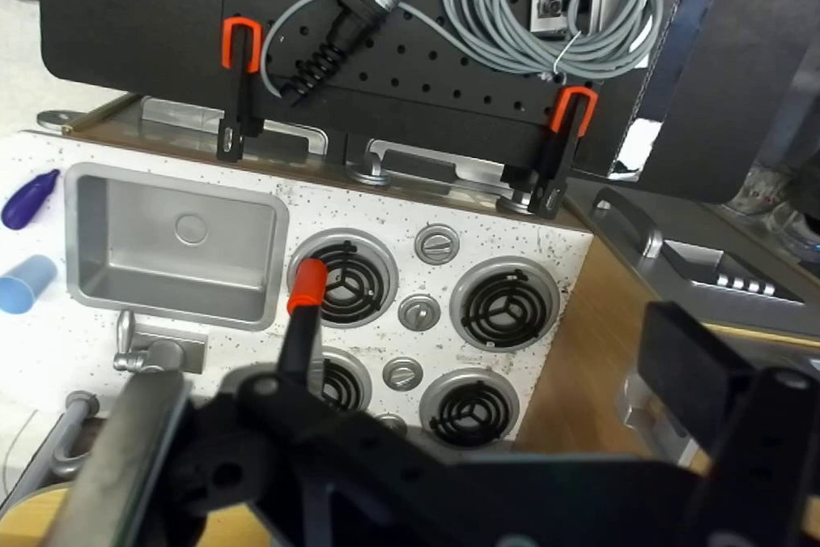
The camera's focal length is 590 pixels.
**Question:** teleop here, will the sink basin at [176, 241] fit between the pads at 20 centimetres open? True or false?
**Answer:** false

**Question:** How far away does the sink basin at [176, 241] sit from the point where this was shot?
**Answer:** 0.773 metres

